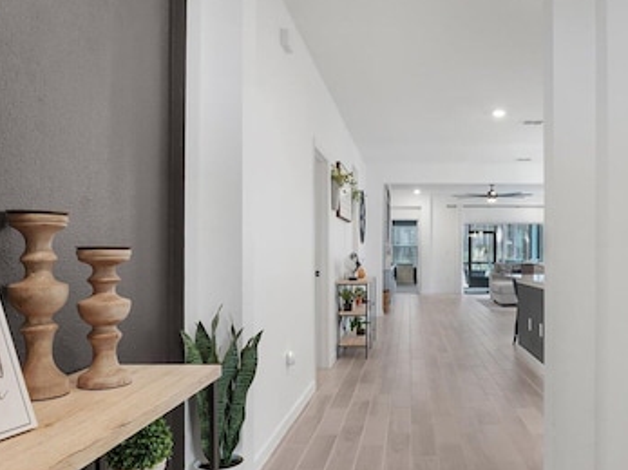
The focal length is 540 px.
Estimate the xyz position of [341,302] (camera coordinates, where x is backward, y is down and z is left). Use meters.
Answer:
(-5.93, 0.74, -0.33)

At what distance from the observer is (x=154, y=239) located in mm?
1929

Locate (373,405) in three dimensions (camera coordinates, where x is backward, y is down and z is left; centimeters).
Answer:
(-390, 124, -45)

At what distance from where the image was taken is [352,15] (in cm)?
372

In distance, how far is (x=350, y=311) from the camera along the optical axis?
5.94m

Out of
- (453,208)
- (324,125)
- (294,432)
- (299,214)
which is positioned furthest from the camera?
(453,208)

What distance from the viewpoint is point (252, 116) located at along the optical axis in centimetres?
228

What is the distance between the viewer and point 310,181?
14.6ft

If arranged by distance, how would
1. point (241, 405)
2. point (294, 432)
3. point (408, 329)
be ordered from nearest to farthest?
point (241, 405), point (294, 432), point (408, 329)

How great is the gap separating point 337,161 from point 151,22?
4112 millimetres

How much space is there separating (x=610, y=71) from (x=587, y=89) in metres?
0.11

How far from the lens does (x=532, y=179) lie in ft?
31.5

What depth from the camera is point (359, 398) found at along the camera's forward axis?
4.12 meters

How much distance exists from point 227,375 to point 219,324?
197mm

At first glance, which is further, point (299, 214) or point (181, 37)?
point (299, 214)

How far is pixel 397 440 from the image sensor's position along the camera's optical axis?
10.4ft

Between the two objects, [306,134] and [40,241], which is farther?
[306,134]

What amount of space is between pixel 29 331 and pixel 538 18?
3.57 metres

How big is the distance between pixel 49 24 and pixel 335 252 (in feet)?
15.0

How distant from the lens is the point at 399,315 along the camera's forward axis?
9.39m

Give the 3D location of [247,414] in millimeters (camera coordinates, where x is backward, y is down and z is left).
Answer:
(-2139, 690, 238)

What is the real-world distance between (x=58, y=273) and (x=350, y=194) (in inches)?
221

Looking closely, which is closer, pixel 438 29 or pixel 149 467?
pixel 149 467
